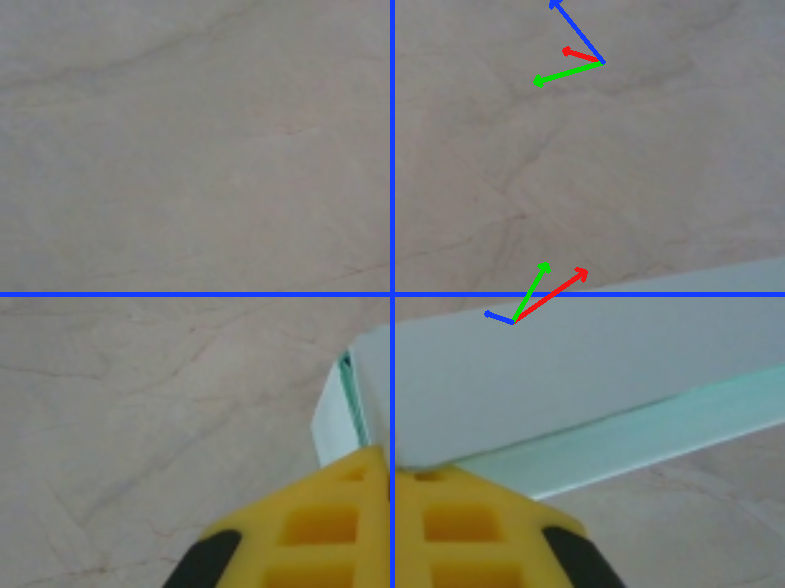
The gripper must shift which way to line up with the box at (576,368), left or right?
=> In this image, the box at (576,368) sits on the gripper's right.
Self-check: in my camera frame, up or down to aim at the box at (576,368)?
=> From the wrist cam's viewpoint, getting the tool on the box at (576,368) means going up.
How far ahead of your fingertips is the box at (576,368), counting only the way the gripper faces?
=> Counting only the direction the gripper points, the box at (576,368) is ahead of the jaw tips by 1.6 centimetres.
